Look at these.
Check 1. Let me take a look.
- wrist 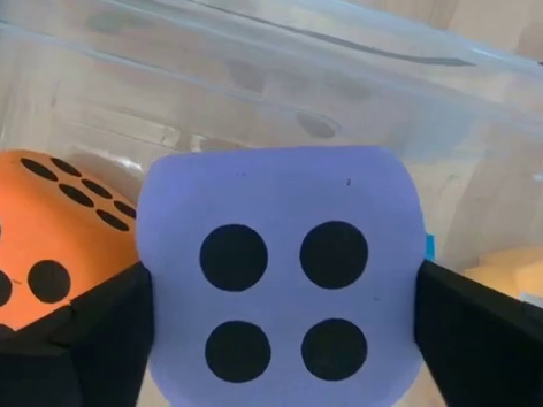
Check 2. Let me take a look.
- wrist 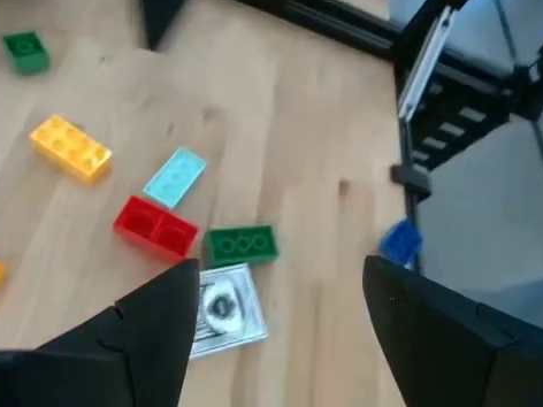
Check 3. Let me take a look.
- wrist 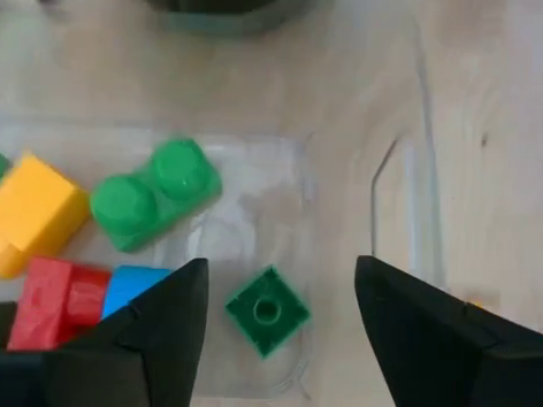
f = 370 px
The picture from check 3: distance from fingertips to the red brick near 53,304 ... 11.0 centimeters.
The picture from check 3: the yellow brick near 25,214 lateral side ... Left.
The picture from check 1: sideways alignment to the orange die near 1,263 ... Left by 10.1 centimeters.
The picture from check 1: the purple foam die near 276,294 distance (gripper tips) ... 1.6 centimeters.
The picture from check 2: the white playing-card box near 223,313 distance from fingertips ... 21.0 centimeters.
